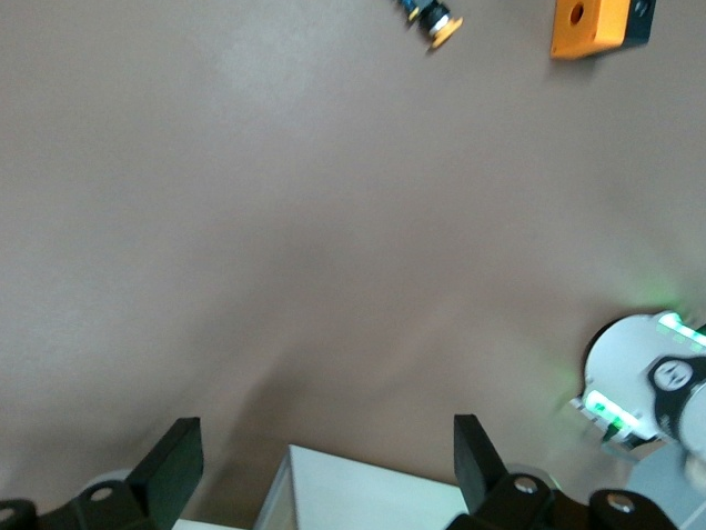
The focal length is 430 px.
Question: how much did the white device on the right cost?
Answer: i can't tell its price from a photo.

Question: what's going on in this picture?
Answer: it's a view past two black gripper fingers onto a plain greyish-brown surface, with a white box-like object at the bottom, a white device with glowing green lights on the right, and an orange and black block and a small blue, black and gold part at the top.

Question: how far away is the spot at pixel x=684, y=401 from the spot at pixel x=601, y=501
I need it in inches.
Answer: 20.9in

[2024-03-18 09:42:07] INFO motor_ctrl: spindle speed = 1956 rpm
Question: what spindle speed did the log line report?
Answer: the log gives a spindle speed of 1956 rpm.

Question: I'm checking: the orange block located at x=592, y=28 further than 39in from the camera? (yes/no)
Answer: no

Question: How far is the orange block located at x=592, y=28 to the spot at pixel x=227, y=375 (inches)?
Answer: 22.2in

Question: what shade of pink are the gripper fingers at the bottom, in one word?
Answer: black

